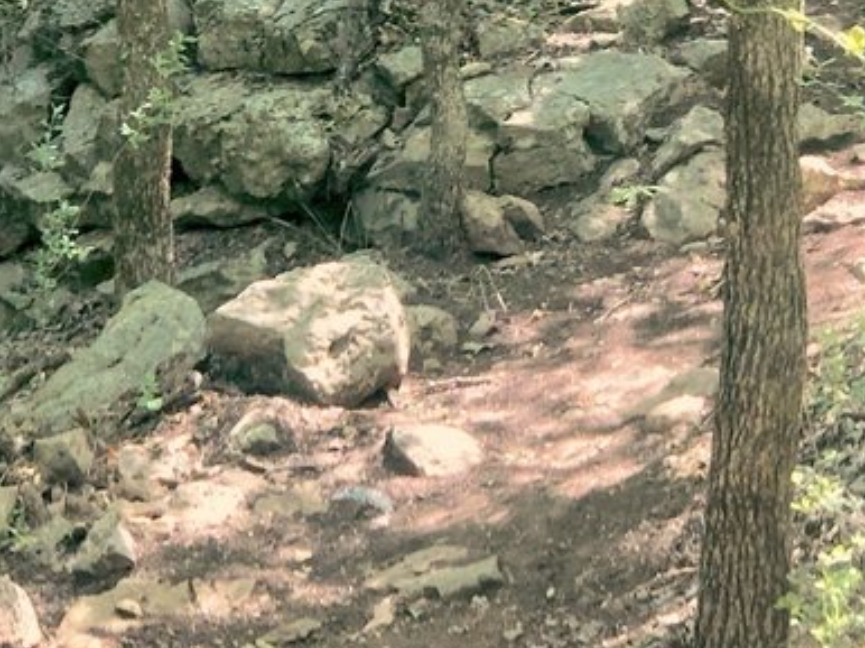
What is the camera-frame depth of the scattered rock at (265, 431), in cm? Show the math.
Edge pixels: (227, 440), (296, 439)
Real span parallel to the image plane ≈ 36.7 cm
Span in pixels = √((296 − 227)² + (440 − 439)²) = 69 px
Focal length ≈ 1710 px
Distance from the camera = focal length × real span / span in pixels = 1710 × 36.7 / 69 = 909.5 cm
